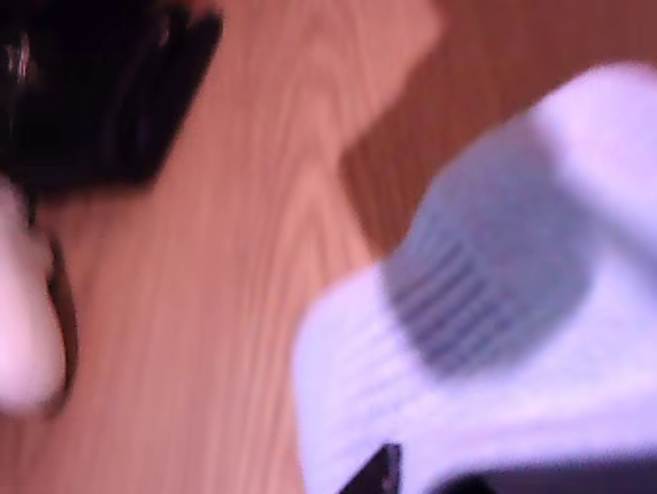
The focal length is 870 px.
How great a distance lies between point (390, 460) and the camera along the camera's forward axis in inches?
4.82

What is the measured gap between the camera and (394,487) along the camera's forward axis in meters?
0.113

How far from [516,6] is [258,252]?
111mm

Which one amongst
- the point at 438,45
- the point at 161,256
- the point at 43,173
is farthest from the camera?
the point at 43,173

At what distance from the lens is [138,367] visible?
310 millimetres

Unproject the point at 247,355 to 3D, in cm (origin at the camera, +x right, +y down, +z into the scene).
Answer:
(-2.5, 3.3, 26.8)

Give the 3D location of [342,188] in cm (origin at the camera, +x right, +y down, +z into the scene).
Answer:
(0.4, -1.8, 27.4)

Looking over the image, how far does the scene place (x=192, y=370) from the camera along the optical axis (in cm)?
28.5

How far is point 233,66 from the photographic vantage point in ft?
1.202

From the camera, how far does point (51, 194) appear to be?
0.424 metres

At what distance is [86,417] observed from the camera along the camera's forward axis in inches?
12.56

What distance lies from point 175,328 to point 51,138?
0.466ft

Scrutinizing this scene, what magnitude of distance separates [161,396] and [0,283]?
95 millimetres

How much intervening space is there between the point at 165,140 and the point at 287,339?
0.476 ft

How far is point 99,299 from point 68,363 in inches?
1.08

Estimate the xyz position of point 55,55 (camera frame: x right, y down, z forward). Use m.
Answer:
(-0.130, -0.091, 0.433)

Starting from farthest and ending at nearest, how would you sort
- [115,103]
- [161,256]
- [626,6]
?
1. [115,103]
2. [161,256]
3. [626,6]

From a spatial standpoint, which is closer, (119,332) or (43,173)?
(119,332)

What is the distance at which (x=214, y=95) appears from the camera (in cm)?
36.7

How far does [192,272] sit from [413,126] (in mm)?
100

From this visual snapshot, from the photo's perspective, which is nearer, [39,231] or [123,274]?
[123,274]

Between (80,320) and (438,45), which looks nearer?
(438,45)

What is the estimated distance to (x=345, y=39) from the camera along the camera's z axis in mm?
313
